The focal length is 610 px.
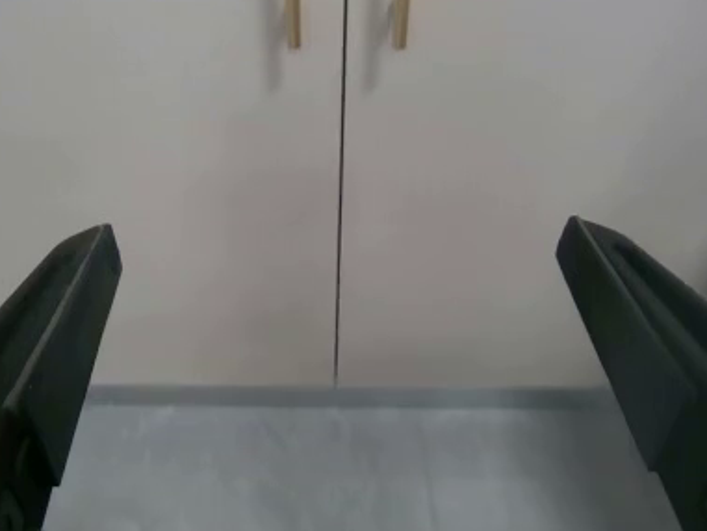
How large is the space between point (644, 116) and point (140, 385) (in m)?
0.660

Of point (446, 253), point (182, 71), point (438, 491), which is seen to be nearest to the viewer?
point (182, 71)

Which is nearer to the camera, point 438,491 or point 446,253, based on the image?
point 446,253

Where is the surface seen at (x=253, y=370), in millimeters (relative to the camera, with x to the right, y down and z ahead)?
(-133, 137, 780)

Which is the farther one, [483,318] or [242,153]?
[483,318]

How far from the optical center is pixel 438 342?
2.499 ft

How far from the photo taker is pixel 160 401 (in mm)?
921

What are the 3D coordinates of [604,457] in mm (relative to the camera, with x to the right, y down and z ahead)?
(355, 275, 894)

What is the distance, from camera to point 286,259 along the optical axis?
653mm

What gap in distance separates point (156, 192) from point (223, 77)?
0.468 feet

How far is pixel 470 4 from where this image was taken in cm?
48.2

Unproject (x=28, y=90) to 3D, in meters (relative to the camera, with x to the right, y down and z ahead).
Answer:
(-0.285, -0.154, 0.501)

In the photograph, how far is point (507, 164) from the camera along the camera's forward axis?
0.586 metres

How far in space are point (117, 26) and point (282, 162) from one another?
0.184 m

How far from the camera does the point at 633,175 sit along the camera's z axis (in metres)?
0.603

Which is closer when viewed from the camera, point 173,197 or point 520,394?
point 173,197

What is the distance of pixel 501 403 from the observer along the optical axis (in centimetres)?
94.7

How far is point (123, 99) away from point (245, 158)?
0.121 meters

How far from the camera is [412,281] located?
0.688 meters

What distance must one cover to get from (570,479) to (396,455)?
24.1cm

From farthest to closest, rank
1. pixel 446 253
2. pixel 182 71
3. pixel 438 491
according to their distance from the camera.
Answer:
pixel 438 491, pixel 446 253, pixel 182 71

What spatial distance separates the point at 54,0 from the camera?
45.4 centimetres

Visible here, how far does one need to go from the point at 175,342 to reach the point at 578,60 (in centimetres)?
53.3
